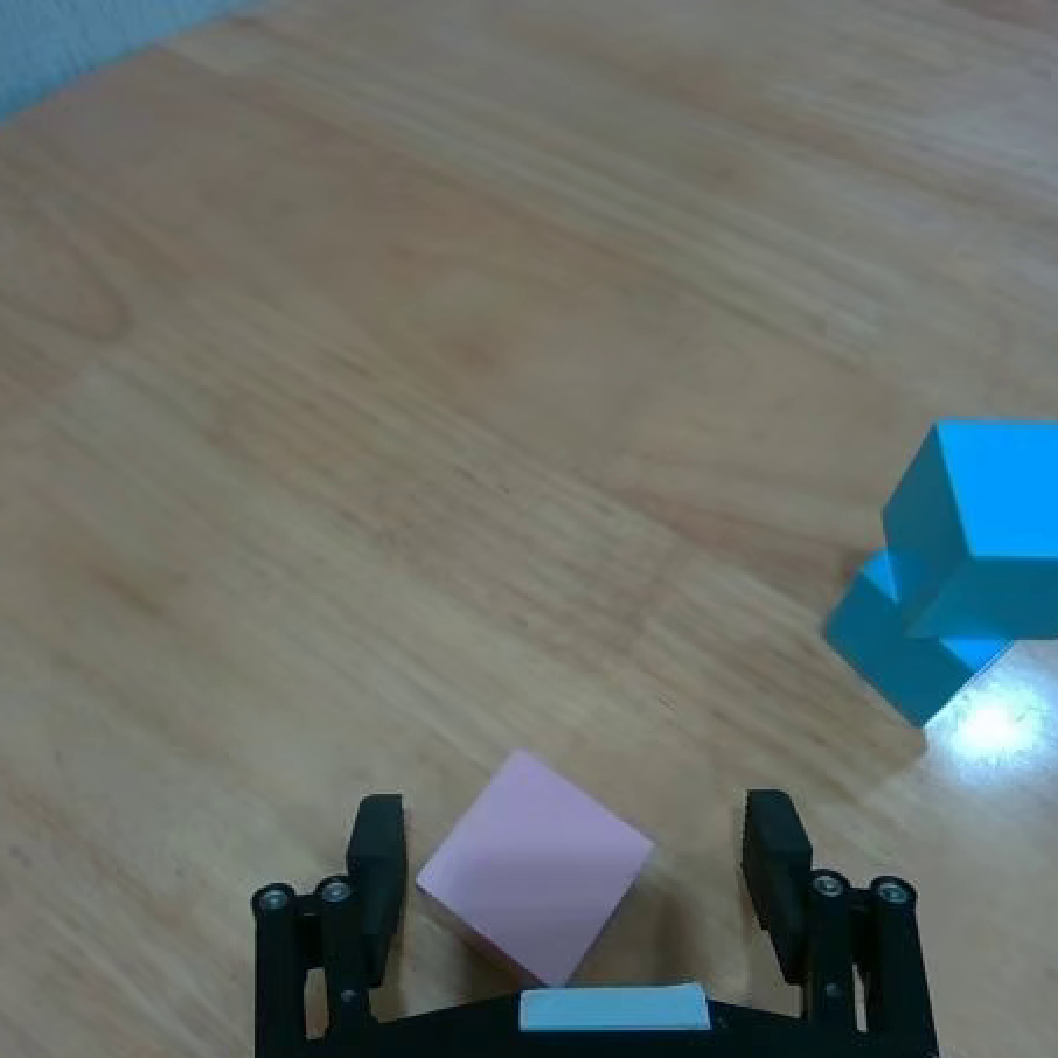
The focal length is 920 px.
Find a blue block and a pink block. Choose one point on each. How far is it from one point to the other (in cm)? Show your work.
Blue block: at (1007, 524), depth ≈ 15.7 cm
Pink block: at (540, 862), depth ≈ 15.6 cm
Offset in the image plane ≈ 9.9 cm
Depth offset = 15.7 − 15.6 = 0.1 cm
Straight-line distance = √(offset in the image plane² + depth offset²) = √(9.9² + 0.1²) = 9.9 cm
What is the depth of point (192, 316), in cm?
26.6
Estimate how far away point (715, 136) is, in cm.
30.8
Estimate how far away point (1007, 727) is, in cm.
20.1
